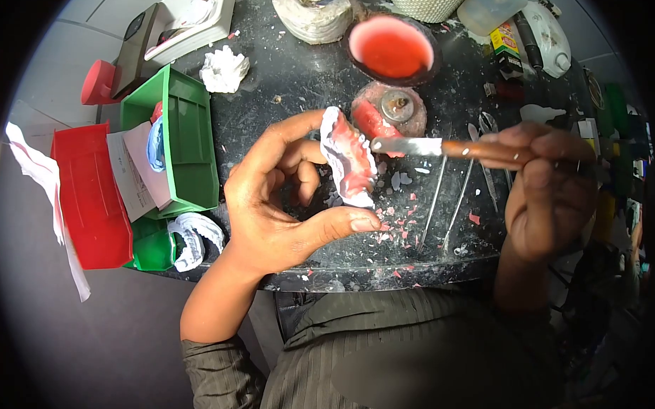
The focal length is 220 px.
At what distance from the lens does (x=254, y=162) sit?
133 millimetres

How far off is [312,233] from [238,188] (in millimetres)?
57

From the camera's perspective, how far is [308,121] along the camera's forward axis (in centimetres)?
13.8

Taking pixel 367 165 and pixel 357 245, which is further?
pixel 357 245

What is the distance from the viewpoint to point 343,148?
0.505 feet

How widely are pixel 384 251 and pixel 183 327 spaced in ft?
1.036

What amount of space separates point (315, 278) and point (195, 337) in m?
0.206

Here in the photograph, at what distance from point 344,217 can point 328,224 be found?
0.46 inches

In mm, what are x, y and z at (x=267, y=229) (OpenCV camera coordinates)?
(-42, 17, 147)

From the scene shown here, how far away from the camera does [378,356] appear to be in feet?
0.693

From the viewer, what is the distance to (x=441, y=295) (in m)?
0.281

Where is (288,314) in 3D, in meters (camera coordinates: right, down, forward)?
(-0.080, 0.222, 0.398)

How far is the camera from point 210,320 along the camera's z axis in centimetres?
21.3

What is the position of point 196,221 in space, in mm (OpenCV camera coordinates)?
(-168, 20, 242)

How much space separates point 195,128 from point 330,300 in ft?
1.022

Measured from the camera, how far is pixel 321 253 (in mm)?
262

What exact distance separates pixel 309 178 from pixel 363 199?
7.2cm

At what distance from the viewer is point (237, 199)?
0.135 meters

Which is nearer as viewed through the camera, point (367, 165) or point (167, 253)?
point (367, 165)

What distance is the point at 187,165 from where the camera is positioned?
0.205 meters
